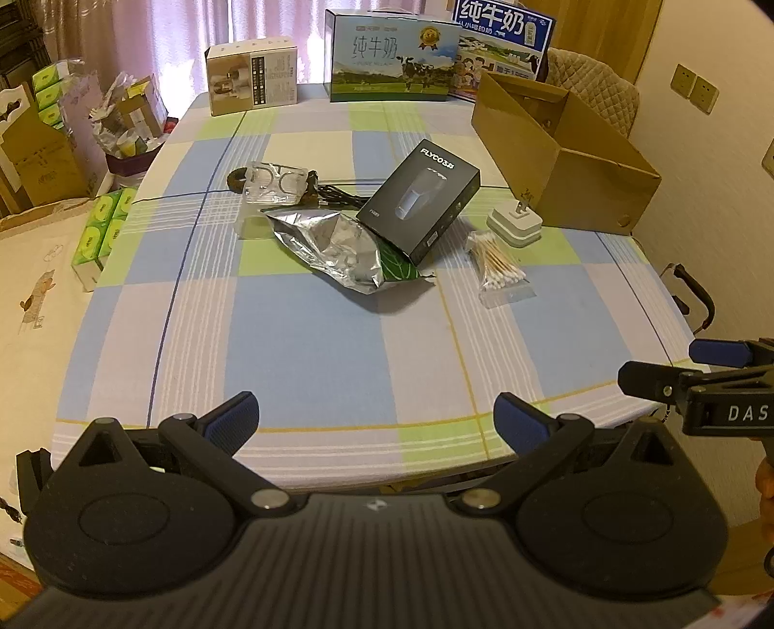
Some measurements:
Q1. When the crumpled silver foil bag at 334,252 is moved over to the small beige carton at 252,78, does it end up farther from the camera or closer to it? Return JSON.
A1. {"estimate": "farther"}

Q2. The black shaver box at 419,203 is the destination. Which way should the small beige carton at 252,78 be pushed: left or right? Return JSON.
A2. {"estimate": "right"}

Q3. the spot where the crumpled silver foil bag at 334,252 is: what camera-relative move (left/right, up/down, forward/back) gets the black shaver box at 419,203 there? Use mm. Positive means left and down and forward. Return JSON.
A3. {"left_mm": 89, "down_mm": 54, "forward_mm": -5}

